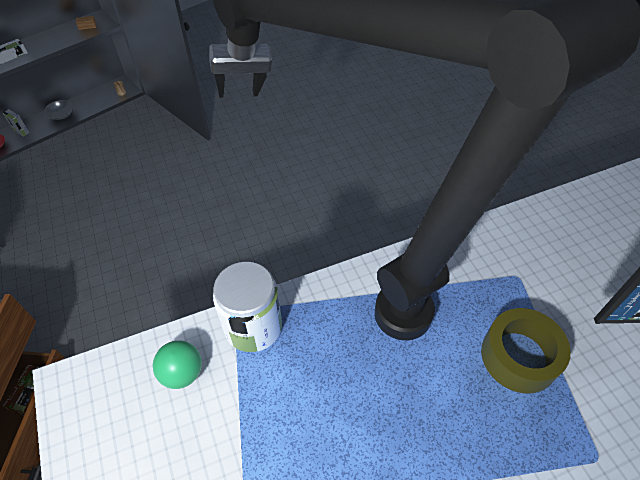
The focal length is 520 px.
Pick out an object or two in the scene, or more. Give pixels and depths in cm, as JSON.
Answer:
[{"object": "ball", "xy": [177, 364], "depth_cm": 69.3}]

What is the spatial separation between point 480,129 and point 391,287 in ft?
1.03

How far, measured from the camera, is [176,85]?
77.94 inches

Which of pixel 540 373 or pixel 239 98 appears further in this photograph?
pixel 239 98

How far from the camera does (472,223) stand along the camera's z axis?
534mm

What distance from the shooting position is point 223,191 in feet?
6.31

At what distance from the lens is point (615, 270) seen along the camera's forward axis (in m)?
0.85

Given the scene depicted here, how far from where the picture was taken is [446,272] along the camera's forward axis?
2.283 feet

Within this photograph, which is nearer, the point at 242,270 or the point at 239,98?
the point at 242,270

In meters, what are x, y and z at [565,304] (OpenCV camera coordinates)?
(0.389, 0.102, 0.816)

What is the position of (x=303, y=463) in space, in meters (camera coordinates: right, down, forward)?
(-0.022, 0.293, 0.675)

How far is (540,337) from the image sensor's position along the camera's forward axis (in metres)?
0.76

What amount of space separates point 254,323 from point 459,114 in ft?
5.74

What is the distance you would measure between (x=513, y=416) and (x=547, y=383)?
0.213ft

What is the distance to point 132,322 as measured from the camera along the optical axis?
1601mm

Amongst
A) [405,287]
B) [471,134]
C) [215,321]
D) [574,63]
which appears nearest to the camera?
[574,63]

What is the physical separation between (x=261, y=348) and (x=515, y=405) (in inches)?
14.48

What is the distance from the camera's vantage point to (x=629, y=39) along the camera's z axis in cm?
34.3
